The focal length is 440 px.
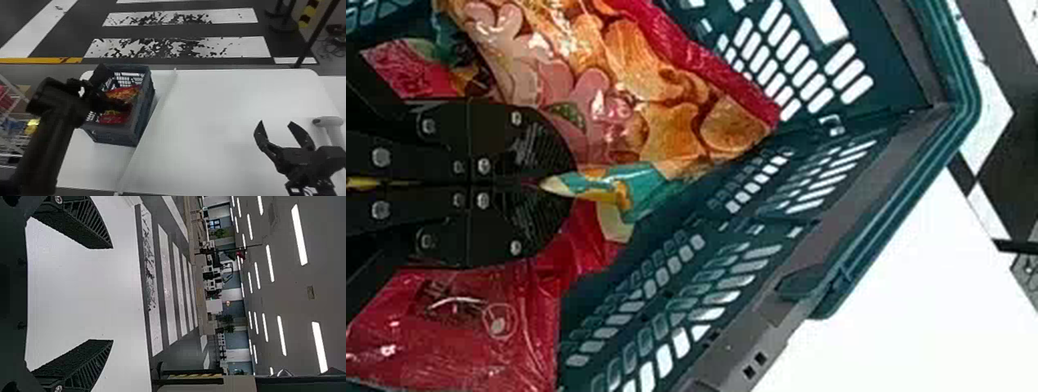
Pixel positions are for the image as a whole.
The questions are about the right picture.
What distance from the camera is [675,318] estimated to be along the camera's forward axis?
236mm

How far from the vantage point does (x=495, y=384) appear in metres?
0.21

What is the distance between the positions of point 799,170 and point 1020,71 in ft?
7.43

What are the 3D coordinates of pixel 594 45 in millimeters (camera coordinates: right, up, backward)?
(-50, 77, -221)

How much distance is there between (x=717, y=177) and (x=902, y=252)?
0.18 m

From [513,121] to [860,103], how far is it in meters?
0.21

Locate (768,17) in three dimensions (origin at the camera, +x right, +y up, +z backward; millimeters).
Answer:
(49, 114, -272)

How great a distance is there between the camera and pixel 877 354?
1.208 ft

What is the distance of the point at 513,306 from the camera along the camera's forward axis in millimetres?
225

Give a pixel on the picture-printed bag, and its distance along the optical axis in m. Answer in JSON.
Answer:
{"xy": [632, 85], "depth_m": 0.228}

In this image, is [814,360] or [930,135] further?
[814,360]

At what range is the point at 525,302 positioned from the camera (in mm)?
227

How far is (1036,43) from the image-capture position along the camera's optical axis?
2.02 m

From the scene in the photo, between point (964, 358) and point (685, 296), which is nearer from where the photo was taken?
point (685, 296)

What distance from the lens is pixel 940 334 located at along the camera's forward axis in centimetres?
40.3

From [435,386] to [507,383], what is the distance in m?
0.03

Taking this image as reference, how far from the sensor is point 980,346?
1.410ft
